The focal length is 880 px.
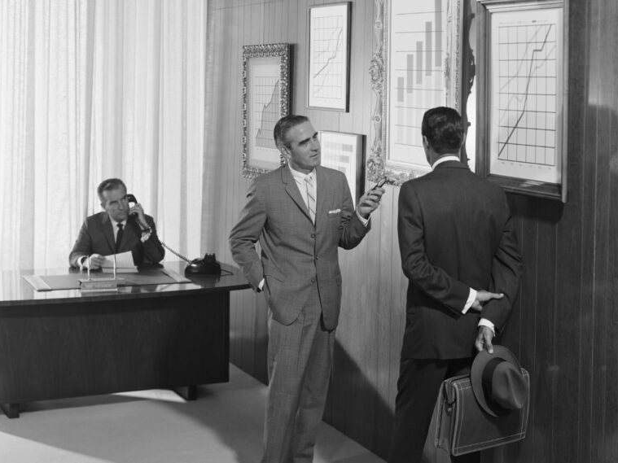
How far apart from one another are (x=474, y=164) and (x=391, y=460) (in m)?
1.29

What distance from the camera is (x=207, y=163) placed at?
6728 mm

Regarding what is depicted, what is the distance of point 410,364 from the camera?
346 centimetres

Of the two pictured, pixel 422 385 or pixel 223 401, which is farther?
pixel 223 401

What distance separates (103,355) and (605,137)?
3.25 m

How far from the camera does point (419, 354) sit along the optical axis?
3400mm

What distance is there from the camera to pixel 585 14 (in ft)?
10.4

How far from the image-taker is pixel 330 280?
13.3 ft

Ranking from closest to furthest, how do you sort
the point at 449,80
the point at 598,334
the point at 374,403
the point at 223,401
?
the point at 598,334 → the point at 449,80 → the point at 374,403 → the point at 223,401

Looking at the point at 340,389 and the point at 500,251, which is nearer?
the point at 500,251

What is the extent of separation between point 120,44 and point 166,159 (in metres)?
0.95

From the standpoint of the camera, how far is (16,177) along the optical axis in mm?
6452

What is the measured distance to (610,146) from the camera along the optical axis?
3.10m

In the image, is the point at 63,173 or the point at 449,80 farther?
the point at 63,173

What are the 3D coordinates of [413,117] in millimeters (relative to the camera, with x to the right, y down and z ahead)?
(506, -553, 4249)

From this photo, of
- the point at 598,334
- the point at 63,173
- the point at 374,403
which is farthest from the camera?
the point at 63,173

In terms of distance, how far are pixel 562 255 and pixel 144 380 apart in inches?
114

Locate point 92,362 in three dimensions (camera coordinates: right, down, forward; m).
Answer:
(-1.27, 0.77, 5.15)

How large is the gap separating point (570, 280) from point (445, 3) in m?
1.43

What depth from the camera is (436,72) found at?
4042 millimetres

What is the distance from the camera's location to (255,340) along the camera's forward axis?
6.14 meters

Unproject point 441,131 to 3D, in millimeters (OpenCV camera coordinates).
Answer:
(503, -379, 3316)

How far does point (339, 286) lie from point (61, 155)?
327cm
